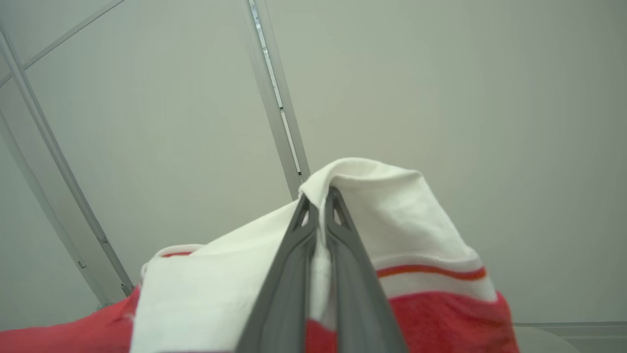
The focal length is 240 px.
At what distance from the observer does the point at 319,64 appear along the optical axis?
0.526m

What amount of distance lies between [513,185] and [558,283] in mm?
278

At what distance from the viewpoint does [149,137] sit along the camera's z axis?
691 millimetres

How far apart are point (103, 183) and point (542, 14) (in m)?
1.189

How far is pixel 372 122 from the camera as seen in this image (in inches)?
21.12

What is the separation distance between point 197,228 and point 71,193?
46.7 centimetres

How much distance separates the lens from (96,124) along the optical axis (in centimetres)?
72.0

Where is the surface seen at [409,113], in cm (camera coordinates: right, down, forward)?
(20.2, -13.0, 50.8)

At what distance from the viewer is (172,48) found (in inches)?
23.28

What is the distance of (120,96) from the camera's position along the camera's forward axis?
0.668m

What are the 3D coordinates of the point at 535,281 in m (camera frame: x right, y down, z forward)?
(0.522, 0.246, 0.549)

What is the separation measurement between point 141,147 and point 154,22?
34.1 centimetres

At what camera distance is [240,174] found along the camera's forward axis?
2.144 feet

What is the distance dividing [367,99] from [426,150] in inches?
6.63

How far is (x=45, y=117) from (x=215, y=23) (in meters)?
0.710

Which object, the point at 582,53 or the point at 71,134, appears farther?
the point at 71,134

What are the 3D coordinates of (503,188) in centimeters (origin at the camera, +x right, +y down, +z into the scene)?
(40.2, 2.5, 50.3)

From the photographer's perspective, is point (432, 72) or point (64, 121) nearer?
point (432, 72)

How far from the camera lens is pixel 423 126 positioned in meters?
0.508

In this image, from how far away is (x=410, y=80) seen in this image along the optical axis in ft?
1.607

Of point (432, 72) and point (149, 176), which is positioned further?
point (149, 176)
